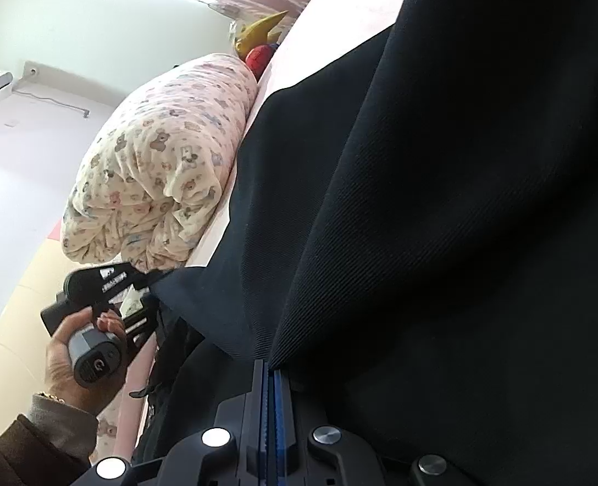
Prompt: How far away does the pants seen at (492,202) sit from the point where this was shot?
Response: The pants seen at (492,202) sits about 87 mm away.

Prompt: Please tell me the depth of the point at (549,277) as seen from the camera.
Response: Roughly 74 mm.

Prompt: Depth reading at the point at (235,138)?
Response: Its depth is about 697 mm.

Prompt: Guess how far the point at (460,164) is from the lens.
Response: 97 mm.

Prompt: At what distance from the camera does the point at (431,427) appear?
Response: Somewhere near 85 mm.

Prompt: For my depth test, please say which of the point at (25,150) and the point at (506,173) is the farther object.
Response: Probably the point at (25,150).

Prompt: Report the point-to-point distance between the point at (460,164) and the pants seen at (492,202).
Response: It comes to 17 mm.

